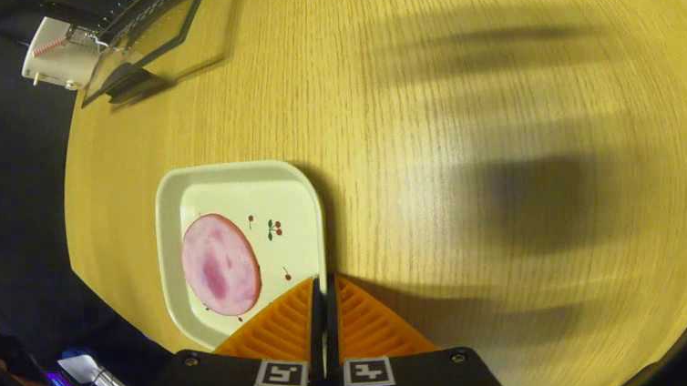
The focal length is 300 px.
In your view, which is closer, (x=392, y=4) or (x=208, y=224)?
(x=392, y=4)

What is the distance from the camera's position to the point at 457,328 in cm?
12.5

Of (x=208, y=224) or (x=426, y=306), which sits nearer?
(x=426, y=306)

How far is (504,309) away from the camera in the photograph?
115mm

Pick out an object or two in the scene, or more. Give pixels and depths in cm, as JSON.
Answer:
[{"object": "pink ham slice", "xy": [220, 264], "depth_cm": 17.5}, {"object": "white square plate", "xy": [281, 209], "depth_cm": 15.9}]

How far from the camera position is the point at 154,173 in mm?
223

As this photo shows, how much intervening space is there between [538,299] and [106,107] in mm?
501

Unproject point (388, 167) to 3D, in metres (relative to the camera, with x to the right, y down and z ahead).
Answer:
(0.022, -0.014, 0.138)

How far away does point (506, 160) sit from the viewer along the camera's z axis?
11.5 centimetres

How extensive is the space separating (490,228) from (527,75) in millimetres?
83

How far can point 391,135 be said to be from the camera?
5.38 inches

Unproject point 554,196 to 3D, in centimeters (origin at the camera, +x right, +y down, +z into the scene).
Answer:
(9.5, 0.5, 10.6)

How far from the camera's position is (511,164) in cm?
11.4

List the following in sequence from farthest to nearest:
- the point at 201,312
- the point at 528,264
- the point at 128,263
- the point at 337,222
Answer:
the point at 128,263
the point at 201,312
the point at 337,222
the point at 528,264

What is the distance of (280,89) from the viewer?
0.16m

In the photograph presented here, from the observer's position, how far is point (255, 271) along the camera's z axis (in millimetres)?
165

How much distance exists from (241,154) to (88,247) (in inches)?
15.33

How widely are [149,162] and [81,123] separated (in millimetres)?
331
